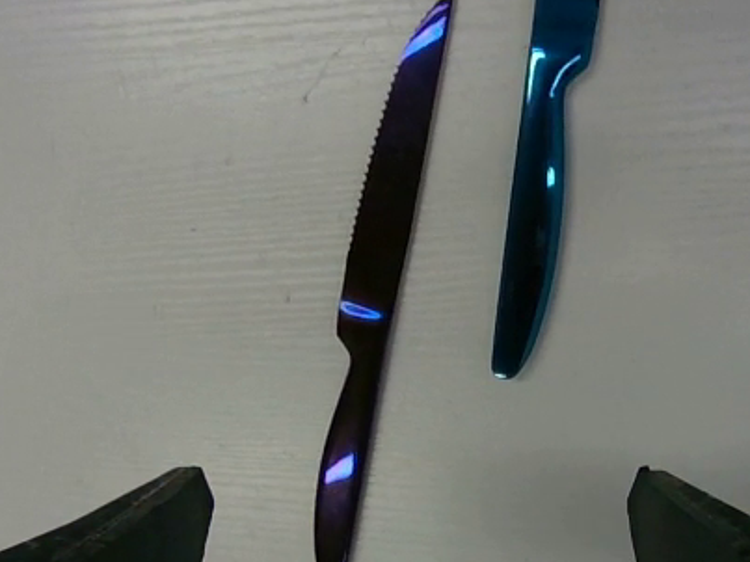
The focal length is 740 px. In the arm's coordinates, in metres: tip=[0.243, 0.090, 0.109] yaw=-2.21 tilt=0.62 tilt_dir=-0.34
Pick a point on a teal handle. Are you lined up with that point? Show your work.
Teal handle: pixel (538, 181)
Going straight down, the gripper lands at: (485, 359)
Offset right in the image ≈ 0.017 m
Offset up in the image ≈ 0.059 m
Image right, in the arm's axes = (cos(yaw), sin(yaw)) = (cos(-2.21), sin(-2.21)) = (-0.597, -0.803)
Image up, in the arm's axes = (-sin(yaw), cos(yaw)) = (0.803, -0.597)
Move = offset right * image right + offset up * image up = 0.017 * (-0.597, -0.803) + 0.059 * (0.803, -0.597) = (0.037, -0.049) m
Target = tip + move = (0.243, 0.090) + (0.037, -0.049) = (0.280, 0.041) m
Distance to move = sqrt(0.037^2 + (-0.049)^2) = 0.061 m
Lined up (within 0.02 m)? 0.061 >= 0.02, so no
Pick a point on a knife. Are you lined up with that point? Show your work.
Knife: pixel (386, 216)
Going straight down, the gripper lands at: (485, 359)
Offset right in the image ≈ -0.034 m
Offset up in the image ≈ 0.048 m
Image right, in the arm's axes = (cos(yaw), sin(yaw)) = (cos(-2.21), sin(-2.21)) = (-0.597, -0.803)
Image up, in the arm's axes = (-sin(yaw), cos(yaw)) = (0.803, -0.597)
Move = offset right * image right + offset up * image up = -0.034 * (-0.597, -0.803) + 0.048 * (0.803, -0.597) = (0.059, -0.001) m
Target = tip + move = (0.243, 0.090) + (0.059, -0.001) = (0.302, 0.089) m
Distance to move = sqrt(0.059^2 + (-0.001)^2) = 0.059 m
Lined up (within 0.02 m)? 0.059 >= 0.02, so no
